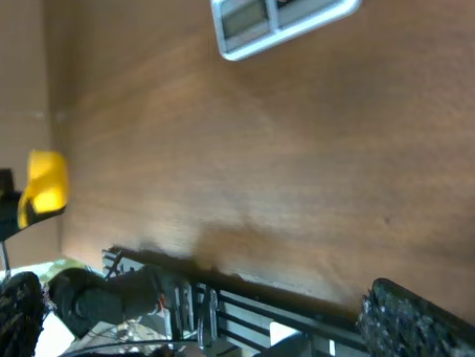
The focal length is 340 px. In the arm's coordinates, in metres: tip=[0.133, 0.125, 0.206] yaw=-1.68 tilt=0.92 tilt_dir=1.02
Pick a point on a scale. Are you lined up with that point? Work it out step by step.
Scale: pixel (267, 10)
Spot straight below the gripper: (447, 203)
Error right in the image ~ -0.149 m
Error up in the image ~ 0.167 m
Image right, in the arm's axes = (cos(yaw), sin(yaw)) = (cos(-1.68), sin(-1.68)) = (-0.109, -0.994)
Image up, in the arm's axes = (-sin(yaw), cos(yaw)) = (0.994, -0.109)
Move = error right * image right + error up * image up = -0.149 * (-0.109, -0.994) + 0.167 * (0.994, -0.109) = (0.182, 0.130) m
Goal = tip + move = (0.133, 0.125) + (0.182, 0.130) = (0.315, 0.255) m
Distance to move = sqrt(0.182**2 + 0.130**2) = 0.224 m
Lined up (within 0.02 m)? 0.224 >= 0.02, so no
